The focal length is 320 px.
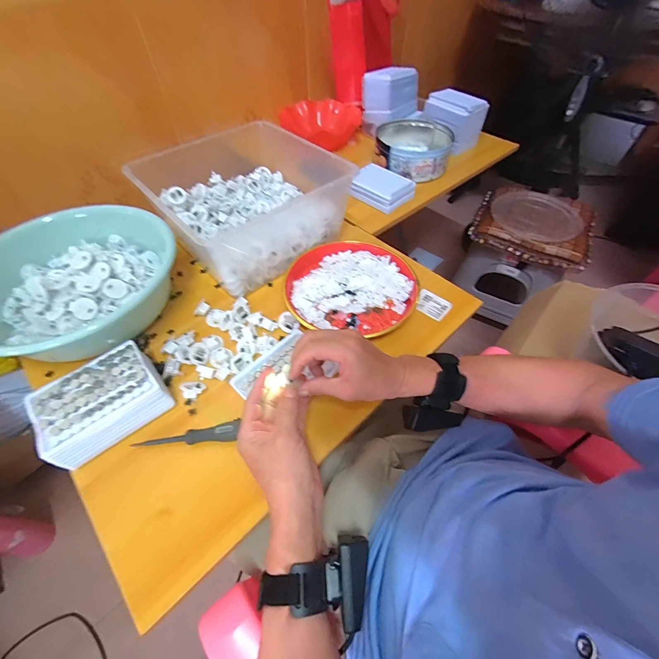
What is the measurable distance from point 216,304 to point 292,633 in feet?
1.43

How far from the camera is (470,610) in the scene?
0.24 meters

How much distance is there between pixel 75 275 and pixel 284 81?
724 mm

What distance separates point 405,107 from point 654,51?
0.76 m

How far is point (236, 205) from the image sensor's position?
616mm

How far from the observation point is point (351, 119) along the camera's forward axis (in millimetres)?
757

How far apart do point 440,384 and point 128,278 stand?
49.1 cm

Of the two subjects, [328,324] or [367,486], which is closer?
[367,486]

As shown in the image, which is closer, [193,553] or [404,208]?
[193,553]

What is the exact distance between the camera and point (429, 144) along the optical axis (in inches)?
31.84

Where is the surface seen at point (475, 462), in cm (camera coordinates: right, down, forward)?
(16.0, 14.5, 35.1)

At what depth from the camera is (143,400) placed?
38.7 cm

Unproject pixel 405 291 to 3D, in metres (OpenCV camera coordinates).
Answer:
(0.126, -0.063, 0.533)

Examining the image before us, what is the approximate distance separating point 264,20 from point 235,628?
3.494ft

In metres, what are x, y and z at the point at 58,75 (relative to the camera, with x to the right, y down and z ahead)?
(-0.504, -0.474, 0.599)

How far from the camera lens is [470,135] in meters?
0.78

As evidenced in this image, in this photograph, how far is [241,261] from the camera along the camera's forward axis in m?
0.50

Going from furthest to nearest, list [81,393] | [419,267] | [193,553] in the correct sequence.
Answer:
[419,267] > [81,393] > [193,553]

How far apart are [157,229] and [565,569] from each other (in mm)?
614

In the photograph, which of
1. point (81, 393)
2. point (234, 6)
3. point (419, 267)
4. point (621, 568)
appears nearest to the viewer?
point (621, 568)

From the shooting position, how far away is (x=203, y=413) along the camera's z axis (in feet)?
1.39

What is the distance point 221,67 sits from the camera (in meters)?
0.78
